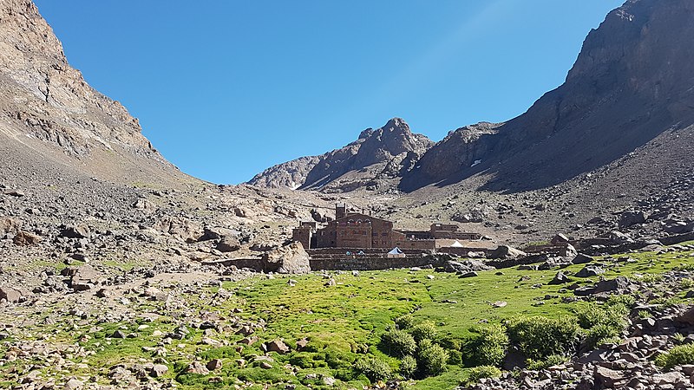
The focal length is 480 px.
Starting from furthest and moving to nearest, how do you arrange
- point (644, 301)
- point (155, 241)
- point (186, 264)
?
point (155, 241) → point (186, 264) → point (644, 301)

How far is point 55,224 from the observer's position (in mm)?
50531

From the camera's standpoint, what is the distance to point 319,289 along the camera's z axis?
116 feet

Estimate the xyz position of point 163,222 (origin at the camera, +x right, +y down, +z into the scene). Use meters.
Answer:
(-24.68, 3.68, 65.12)

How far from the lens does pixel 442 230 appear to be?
79.7 m

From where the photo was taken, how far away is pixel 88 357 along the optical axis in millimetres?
18891

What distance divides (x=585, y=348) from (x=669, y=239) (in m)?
36.8

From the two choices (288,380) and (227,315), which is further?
(227,315)

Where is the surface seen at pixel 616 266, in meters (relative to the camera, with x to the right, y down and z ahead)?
(20.16, 5.36, 36.25)

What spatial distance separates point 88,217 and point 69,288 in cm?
3073

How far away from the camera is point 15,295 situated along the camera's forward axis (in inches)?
1087

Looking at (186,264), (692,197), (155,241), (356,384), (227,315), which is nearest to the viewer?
(356,384)

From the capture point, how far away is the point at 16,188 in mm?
63750

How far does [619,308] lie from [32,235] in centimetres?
4423

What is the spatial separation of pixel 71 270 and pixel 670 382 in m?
35.0

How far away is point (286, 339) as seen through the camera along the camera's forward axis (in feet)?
74.7

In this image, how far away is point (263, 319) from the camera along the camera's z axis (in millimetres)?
27016

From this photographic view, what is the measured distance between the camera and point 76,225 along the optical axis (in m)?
49.9

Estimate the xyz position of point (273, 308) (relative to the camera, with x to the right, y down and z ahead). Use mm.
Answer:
(-4449, 6871, 29391)

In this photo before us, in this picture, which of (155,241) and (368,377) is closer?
(368,377)

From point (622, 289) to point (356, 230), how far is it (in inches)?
1540

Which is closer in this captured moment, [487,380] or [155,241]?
[487,380]

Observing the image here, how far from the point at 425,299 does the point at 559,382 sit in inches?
730
